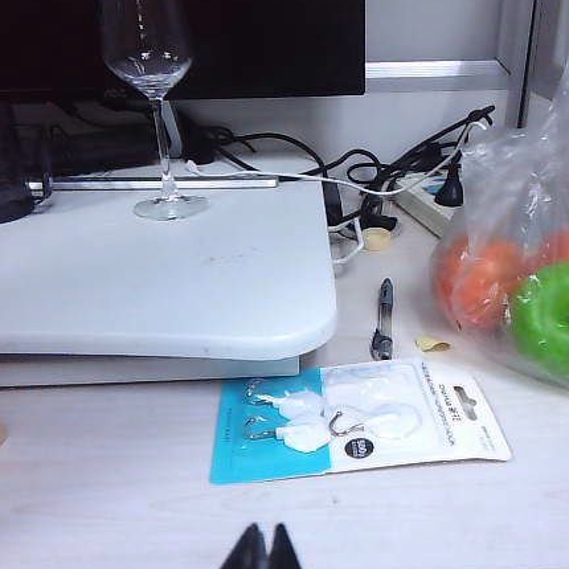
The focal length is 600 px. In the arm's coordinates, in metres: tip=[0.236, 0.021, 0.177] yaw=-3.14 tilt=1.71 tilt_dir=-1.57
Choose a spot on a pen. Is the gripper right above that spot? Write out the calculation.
Pen: at (385, 318)
Where the gripper would land: below the picture
Offset right in the picture ≈ 0.048 m
Offset up in the picture ≈ 0.383 m
Picture right, in the arm's axes = (cos(yaw), sin(yaw)) = (cos(-3.14), sin(-3.14)) = (-1.000, -0.002)
Picture up, in the arm's axes = (-sin(yaw), cos(yaw)) = (0.002, -1.000)
Move = offset right × picture right + offset up × picture up = 0.048 × (-1.000, -0.002) + 0.383 × (0.002, -1.000) = (-0.047, -0.383) m
Goal = tip + move = (0.236, 0.021) + (-0.047, -0.383) = (0.189, -0.362) m
Distance to move = √((-0.047)² + (-0.383)²) = 0.386 m
Lined up (within 0.02 m)? 0.386 ≥ 0.02, so no
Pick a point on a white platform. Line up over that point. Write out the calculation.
White platform: at (117, 279)
Where the gripper would land: below the picture
Offset right in the picture ≈ -0.160 m
Offset up in the picture ≈ 0.353 m
Picture right, in the arm's axes = (cos(yaw), sin(yaw)) = (cos(-3.14), sin(-3.14)) = (-1.000, -0.002)
Picture up, in the arm's axes = (-sin(yaw), cos(yaw)) = (0.002, -1.000)
Move = offset right × picture right + offset up × picture up = -0.160 × (-1.000, -0.002) + 0.353 × (0.002, -1.000) = (0.161, -0.353) m
Goal = tip + move = (0.236, 0.021) + (0.161, -0.353) = (0.397, -0.332) m
Distance to move = √(0.161² + (-0.353)²) = 0.388 m
Lined up already (within 0.02 m)? 0.388 ≥ 0.02, so no
